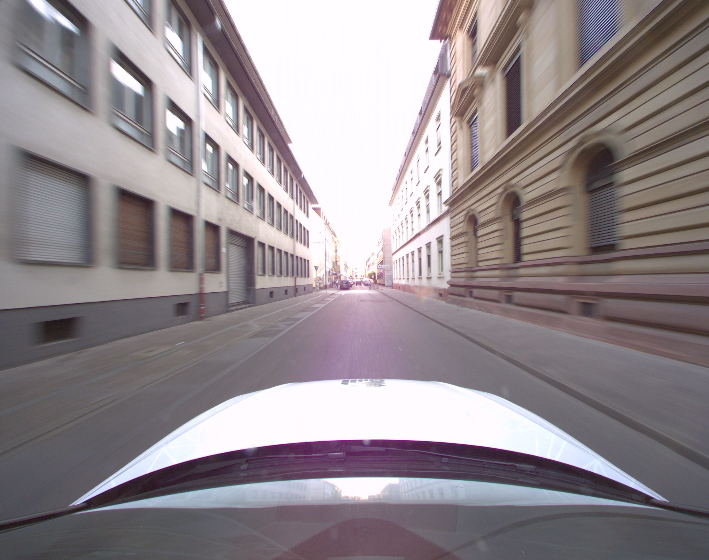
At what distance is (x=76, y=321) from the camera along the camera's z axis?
18.9 feet

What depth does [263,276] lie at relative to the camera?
16612 mm

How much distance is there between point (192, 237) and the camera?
381 inches

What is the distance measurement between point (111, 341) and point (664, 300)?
455 inches

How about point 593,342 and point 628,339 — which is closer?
point 628,339

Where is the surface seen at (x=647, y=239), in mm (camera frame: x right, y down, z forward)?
(5419, -721, 5001)

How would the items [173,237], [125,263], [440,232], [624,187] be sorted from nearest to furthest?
1. [624,187]
2. [125,263]
3. [173,237]
4. [440,232]

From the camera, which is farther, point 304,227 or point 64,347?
point 304,227

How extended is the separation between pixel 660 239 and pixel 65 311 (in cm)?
1152

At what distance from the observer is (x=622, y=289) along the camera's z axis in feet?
17.1

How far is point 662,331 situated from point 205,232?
13222mm

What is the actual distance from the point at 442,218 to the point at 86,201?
54.6 feet

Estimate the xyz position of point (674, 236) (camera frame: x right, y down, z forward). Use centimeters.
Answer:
(544, -71, 457)

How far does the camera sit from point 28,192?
16.1 ft

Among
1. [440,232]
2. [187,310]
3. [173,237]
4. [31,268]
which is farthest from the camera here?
[440,232]

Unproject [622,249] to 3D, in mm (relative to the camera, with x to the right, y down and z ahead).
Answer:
(5402, -582, 5455)

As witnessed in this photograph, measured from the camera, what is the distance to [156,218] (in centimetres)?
782

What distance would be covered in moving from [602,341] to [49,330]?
11322 millimetres

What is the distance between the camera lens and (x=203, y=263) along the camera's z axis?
10237 millimetres

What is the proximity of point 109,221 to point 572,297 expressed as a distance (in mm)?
11514

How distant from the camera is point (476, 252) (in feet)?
44.0

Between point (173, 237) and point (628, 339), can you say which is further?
point (173, 237)

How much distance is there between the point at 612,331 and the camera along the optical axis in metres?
5.44
